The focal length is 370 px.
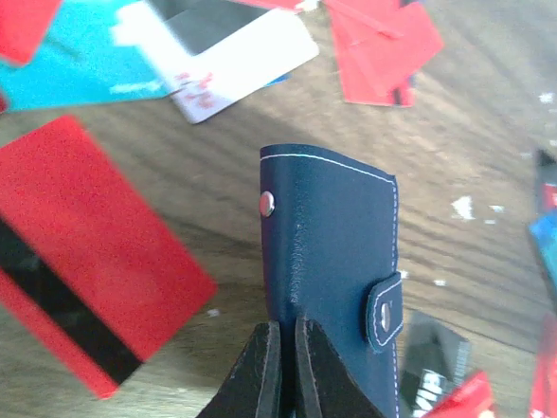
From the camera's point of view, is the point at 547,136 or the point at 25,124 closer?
the point at 25,124

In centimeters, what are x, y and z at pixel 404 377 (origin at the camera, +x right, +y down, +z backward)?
(6.7, 8.9, -19.3)

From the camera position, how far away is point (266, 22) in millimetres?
186

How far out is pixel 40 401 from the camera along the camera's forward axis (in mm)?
116

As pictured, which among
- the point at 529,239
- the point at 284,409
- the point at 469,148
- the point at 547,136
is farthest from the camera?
the point at 547,136

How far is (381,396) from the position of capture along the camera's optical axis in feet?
0.42

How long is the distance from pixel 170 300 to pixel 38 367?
44mm

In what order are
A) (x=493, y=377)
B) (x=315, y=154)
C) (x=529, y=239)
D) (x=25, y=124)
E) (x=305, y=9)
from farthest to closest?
(x=529, y=239) > (x=493, y=377) > (x=305, y=9) > (x=25, y=124) > (x=315, y=154)

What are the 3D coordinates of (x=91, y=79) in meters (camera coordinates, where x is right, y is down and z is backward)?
(-0.070, -0.049, -0.139)

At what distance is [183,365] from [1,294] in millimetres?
64

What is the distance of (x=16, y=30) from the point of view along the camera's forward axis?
129mm

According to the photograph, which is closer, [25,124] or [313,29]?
[25,124]

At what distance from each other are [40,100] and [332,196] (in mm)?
106

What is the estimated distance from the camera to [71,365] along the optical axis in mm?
121

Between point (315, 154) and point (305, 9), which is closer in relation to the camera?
point (315, 154)

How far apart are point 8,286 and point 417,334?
18.9 cm

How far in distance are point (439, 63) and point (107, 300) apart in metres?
0.26

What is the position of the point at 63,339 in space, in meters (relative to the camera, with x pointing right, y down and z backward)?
(-0.070, 0.043, -0.122)

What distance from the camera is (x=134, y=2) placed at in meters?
0.15

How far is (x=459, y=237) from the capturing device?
9.39 inches

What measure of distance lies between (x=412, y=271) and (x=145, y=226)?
0.15 metres

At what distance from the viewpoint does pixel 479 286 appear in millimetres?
240

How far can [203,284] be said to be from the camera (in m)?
0.15
